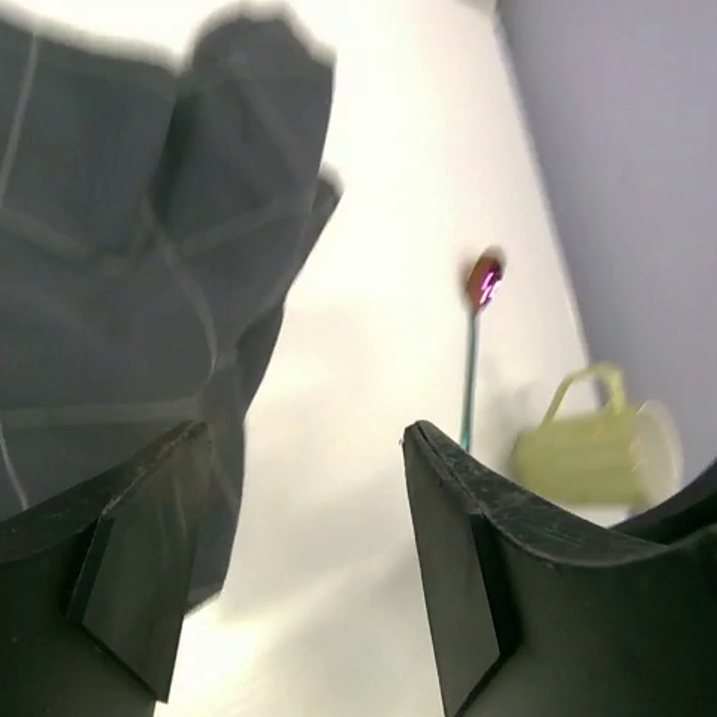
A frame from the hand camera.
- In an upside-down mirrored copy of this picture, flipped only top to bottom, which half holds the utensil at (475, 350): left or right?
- Right
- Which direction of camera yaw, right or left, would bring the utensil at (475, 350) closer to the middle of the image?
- Right
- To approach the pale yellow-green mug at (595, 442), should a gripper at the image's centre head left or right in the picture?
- Right
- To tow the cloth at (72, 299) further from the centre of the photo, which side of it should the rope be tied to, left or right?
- Left
